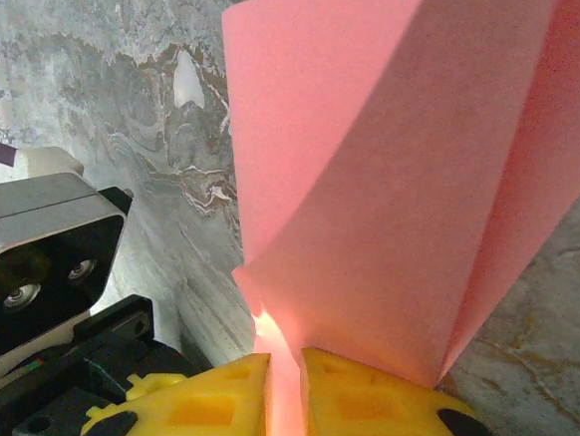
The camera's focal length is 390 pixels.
what is distance of the spot at pixel [442, 413] to the camera
Give it in metres. Tell me briefly. Answer: Approximately 0.062 m.
Check which of the spot at pixel [6, 306] and the spot at pixel [228, 242] is farther from the camera. Answer in a sentence. Answer: The spot at pixel [228, 242] is the more distant one.
What's the distance to the spot at pixel [412, 135] from the camera position in metres? Answer in a sentence. Answer: I'd estimate 0.063 m.
Estimate the camera's range to the spot at pixel [385, 263]. Give it in metres. Answer in a sentence. Answer: The spot at pixel [385, 263] sits about 0.072 m away.
Less than 0.2 m between the lens and the spot at pixel [235, 145]? (yes/no) Answer: Yes
Quick one: depth of the spot at pixel [157, 68] in metres? Answer in a sentence. Answer: It's roughly 0.139 m from the lens.
Length of the straight line joining the spot at pixel [157, 68] and the spot at pixel [235, 145] in metres? Tell me briefly. Answer: approx 0.058 m
